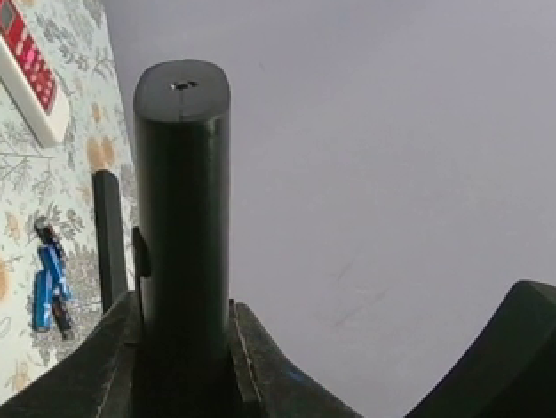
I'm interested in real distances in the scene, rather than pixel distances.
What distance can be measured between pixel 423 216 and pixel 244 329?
0.66 m

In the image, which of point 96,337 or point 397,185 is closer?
point 96,337

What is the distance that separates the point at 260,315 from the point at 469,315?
0.719 feet

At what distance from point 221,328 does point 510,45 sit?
72.4cm

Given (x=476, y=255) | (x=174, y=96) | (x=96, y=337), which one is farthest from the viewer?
(x=476, y=255)

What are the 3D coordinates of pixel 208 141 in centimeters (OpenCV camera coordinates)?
(-0.9, -0.8, 8.8)

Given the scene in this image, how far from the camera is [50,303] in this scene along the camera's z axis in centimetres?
47.6

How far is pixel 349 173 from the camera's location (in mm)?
768

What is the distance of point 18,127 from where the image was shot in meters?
0.49

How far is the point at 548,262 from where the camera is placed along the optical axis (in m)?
0.74

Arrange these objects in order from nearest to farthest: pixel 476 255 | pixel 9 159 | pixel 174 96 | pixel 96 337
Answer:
pixel 174 96 < pixel 96 337 < pixel 9 159 < pixel 476 255

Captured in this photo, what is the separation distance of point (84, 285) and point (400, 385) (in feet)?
1.23

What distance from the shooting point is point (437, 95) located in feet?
2.50

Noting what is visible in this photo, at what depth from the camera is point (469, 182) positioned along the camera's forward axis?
2.474 feet

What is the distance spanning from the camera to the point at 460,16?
76.6 cm

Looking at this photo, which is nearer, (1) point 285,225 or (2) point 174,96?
(2) point 174,96

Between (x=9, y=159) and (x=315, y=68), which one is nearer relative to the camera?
(x=9, y=159)

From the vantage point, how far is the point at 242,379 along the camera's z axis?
9.8 cm

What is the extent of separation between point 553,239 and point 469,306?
10.7 cm

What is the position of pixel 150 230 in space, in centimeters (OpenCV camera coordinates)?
(-1.7, 0.3, 9.2)

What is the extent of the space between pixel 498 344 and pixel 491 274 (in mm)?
589

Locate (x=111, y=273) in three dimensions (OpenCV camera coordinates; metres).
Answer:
(-0.143, 0.055, 0.586)

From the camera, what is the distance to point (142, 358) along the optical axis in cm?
10.6
